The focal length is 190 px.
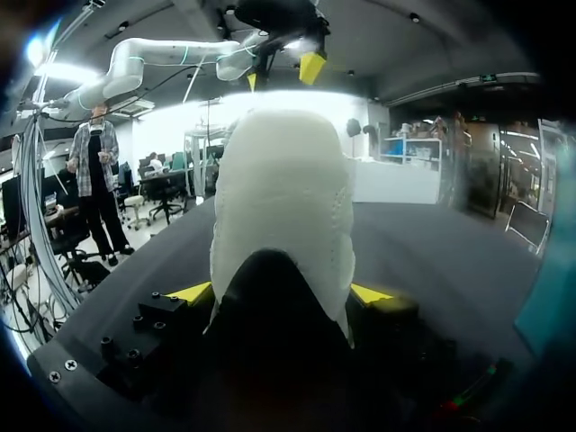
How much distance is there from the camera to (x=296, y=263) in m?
0.071

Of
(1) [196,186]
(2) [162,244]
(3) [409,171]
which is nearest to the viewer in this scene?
(2) [162,244]

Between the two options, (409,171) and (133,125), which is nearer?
(409,171)

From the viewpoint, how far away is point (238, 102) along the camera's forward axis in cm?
387.9

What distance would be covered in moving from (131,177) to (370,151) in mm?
5849

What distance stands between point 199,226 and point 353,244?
0.234 meters

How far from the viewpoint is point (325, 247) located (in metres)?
0.073

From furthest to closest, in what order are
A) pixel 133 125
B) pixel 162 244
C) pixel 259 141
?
pixel 133 125
pixel 162 244
pixel 259 141

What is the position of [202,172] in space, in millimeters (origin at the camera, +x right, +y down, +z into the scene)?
(-951, -545, 2074)

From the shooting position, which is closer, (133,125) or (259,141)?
(259,141)

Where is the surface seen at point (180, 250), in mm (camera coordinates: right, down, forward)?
(-126, 40, 210)

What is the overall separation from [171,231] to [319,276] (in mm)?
275

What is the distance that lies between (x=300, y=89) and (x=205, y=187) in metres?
3.596

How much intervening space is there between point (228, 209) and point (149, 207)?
13.913 feet

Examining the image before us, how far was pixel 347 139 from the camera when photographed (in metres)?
4.430

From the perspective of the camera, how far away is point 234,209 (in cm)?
7.5

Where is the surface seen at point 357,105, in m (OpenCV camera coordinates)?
(1.999, -2.979, 4.108)

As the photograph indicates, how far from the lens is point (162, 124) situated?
3.690 meters

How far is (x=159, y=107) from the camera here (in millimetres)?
3398

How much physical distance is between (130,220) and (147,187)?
108.9 centimetres

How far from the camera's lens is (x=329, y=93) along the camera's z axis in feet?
13.086

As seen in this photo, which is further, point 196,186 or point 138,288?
point 196,186

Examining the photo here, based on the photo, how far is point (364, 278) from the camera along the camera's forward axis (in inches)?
6.17
